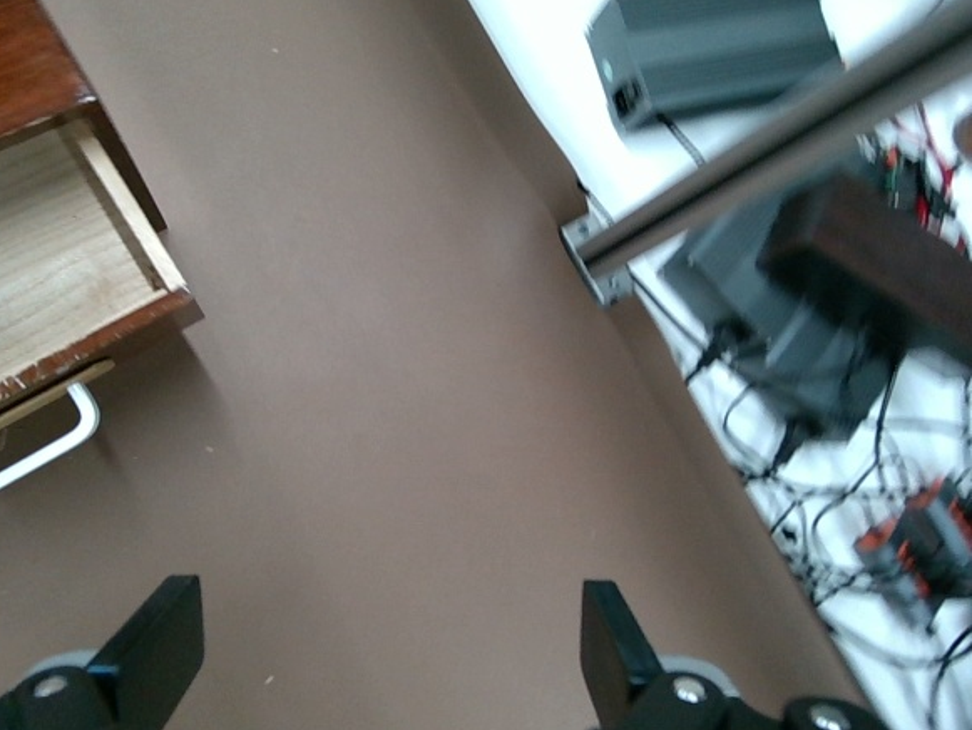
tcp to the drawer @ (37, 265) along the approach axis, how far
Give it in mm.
246 mm
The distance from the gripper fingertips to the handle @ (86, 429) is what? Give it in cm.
28.1 cm
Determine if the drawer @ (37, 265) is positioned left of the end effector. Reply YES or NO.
YES
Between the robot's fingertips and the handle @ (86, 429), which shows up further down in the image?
the robot's fingertips
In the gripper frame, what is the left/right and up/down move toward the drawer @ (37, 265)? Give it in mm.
left by 235 mm / up by 91 mm
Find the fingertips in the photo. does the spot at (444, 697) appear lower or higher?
lower
